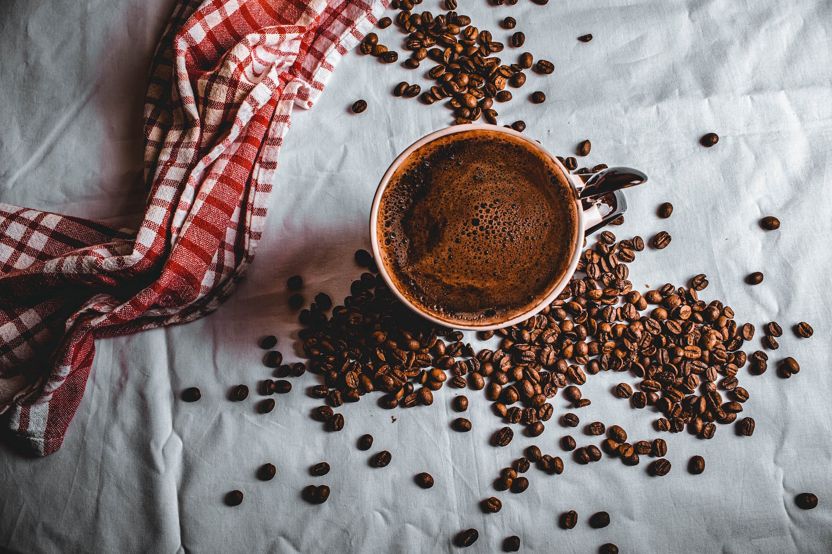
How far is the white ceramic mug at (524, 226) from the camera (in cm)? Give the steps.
Edge pixels: (379, 183), (645, 181)
Real size ≈ 13.3 cm
Size in the image = √((645 − 379)² + (183 − 181)²) = 266 px
Focal length ≈ 1160 px
Distance from the camera = focal length × real size / size in the image = 1160 × 13.3 / 266 = 58.0 cm
